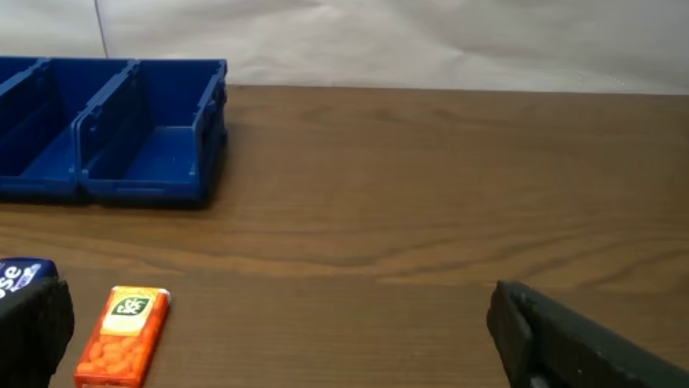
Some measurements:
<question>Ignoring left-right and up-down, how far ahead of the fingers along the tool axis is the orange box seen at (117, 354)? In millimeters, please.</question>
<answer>Roughly 90 mm</answer>
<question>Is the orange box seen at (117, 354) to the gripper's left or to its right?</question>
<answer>Left</answer>
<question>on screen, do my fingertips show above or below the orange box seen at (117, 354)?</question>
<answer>Above</answer>
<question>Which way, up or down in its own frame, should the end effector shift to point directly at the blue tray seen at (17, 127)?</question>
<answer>Down</answer>
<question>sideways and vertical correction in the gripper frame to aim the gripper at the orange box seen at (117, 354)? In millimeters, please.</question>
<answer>96 mm left and 149 mm down</answer>
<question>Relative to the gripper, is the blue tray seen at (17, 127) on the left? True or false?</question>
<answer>True</answer>
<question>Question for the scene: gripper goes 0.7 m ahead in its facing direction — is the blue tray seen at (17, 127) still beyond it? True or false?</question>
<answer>False</answer>
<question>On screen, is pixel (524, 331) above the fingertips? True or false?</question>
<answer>False</answer>
